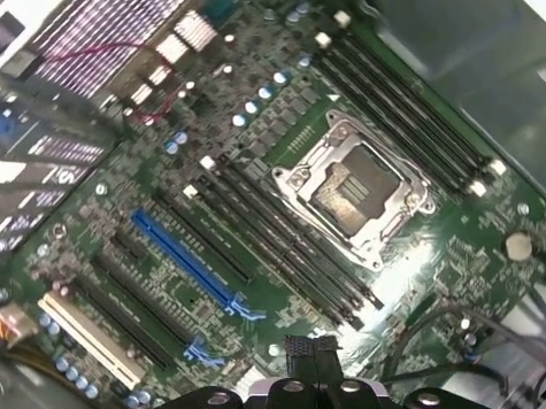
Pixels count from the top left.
[request] Which is closer to the camera if you compare pixel (x=233, y=226) and pixel (x=53, y=133)?
[reply] Pixel (x=53, y=133)
[request] Is pixel (x=414, y=267) in excess of 50 cm from the lens? True or false?
[reply] False
[request] Less than 16 cm from the camera: is that where pixel (x=271, y=31) is? True or false?
[reply] False
[request] Depth of pixel (x=38, y=306) from the viewer? (Unit: cm)
[reply] About 32.3 cm
[request] Quick one: depth of pixel (x=194, y=202)? (Unit: cm)
[reply] About 31.9 cm
[request] Guess how far pixel (x=486, y=74) is from the lens. (Unit: cm)
[reply] About 25.1 cm
